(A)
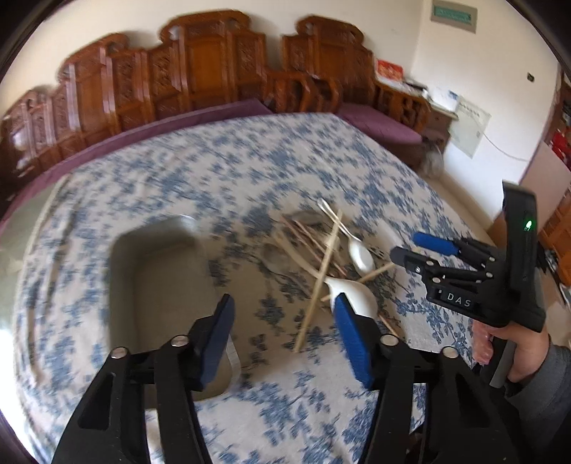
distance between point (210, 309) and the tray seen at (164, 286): 7.0 cm
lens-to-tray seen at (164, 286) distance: 24.2 cm
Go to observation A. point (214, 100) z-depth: 99.9 cm
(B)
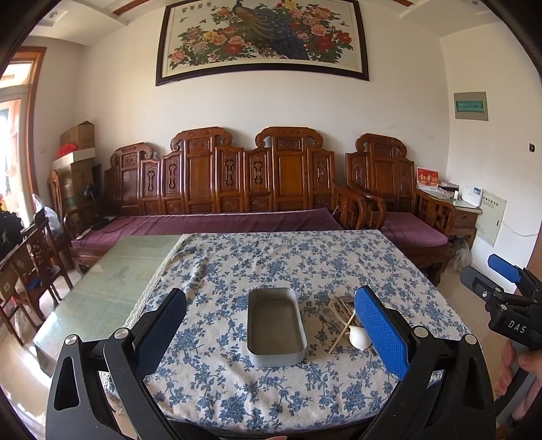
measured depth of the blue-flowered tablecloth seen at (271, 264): 73.9 cm
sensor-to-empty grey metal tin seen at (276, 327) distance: 47.9 cm
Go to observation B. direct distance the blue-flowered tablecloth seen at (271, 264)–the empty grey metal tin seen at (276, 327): 28.6 cm
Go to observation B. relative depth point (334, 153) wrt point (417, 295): 98.1 cm
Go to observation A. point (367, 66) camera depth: 112.2 cm
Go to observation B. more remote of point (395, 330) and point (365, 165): point (365, 165)
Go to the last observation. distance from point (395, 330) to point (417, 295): 64.6 cm
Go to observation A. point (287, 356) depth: 20.7 cm
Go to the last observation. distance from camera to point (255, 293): 53.7 cm
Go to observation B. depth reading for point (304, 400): 29.6 cm
